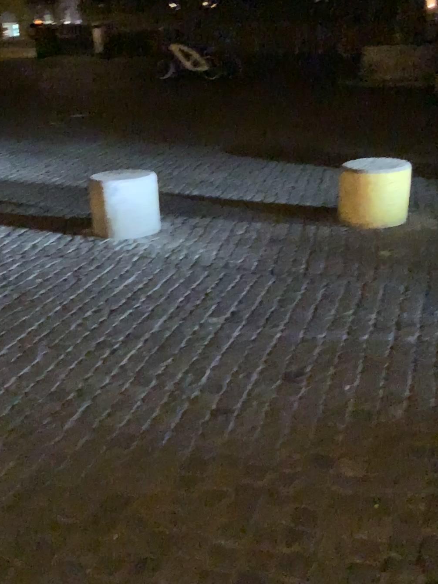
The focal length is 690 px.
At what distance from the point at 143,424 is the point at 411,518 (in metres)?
1.04

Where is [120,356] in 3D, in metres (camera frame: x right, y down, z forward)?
(-0.45, 0.30, 3.19)

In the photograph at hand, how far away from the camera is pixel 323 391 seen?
9.32 ft

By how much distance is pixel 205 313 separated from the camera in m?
3.67

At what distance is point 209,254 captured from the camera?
4.74 m

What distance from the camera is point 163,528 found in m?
2.08

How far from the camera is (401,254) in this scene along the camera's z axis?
4.67m

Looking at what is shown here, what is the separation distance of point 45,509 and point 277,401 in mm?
1021

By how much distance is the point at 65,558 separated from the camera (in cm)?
197

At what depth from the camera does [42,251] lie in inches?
192

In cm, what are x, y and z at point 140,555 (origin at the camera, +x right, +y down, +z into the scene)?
(-23, 76, 198)

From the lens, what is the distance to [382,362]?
3.08 metres

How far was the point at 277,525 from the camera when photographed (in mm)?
2080

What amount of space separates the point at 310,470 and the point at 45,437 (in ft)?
3.22

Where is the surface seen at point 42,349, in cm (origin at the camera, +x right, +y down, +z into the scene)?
(-84, 27, 328)
